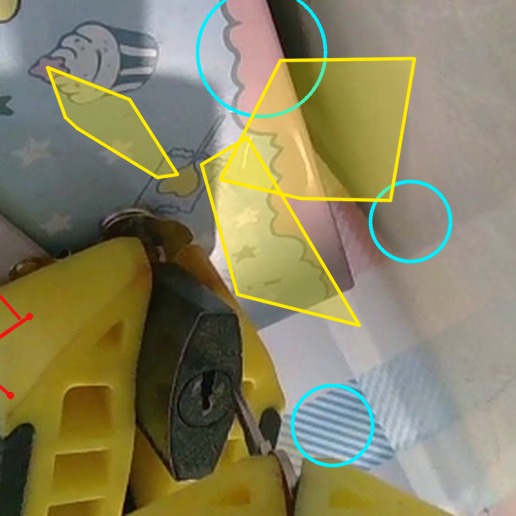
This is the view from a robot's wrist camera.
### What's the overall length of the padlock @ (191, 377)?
About 38 millimetres.

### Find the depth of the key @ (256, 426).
About 147 millimetres.

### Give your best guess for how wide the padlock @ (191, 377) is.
About 20 millimetres.

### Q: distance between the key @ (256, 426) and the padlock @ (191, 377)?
About 23 millimetres.

